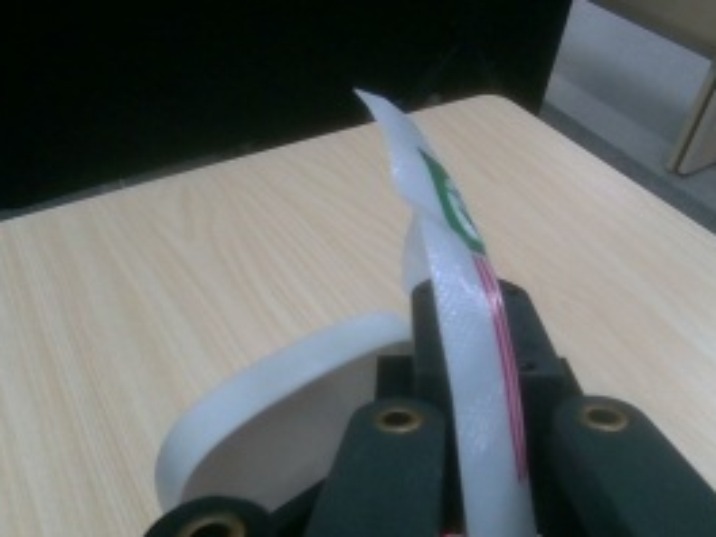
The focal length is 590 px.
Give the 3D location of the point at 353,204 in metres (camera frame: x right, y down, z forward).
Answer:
(-0.002, -0.049, 0.463)

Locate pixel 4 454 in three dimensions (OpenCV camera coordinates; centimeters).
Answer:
(-17.6, 9.3, 30.7)

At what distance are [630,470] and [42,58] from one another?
39.27 inches

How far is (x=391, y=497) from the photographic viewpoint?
58mm

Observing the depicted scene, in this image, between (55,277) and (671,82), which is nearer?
(55,277)

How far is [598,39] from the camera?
2436 mm

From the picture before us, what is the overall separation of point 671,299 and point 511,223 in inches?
5.07

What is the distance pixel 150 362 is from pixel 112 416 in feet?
0.126

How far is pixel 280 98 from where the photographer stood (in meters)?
1.104

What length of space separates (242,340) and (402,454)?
0.309 m

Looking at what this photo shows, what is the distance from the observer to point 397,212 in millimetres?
457

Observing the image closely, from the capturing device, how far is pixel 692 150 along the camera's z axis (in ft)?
5.354

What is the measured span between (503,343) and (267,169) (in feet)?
1.414

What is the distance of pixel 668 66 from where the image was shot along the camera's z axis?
7.394 feet

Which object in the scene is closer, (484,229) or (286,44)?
(484,229)

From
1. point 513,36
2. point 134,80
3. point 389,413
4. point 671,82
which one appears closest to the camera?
point 389,413

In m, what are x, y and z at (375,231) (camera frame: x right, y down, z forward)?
(0.014, -0.027, 0.440)

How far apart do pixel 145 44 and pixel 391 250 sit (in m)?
0.700

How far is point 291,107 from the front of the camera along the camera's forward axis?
1.127 metres

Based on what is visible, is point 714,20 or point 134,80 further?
point 714,20

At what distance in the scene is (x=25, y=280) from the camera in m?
0.396

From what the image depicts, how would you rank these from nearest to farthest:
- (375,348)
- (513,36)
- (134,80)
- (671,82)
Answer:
(375,348)
(134,80)
(513,36)
(671,82)

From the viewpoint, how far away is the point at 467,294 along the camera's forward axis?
8.9 centimetres
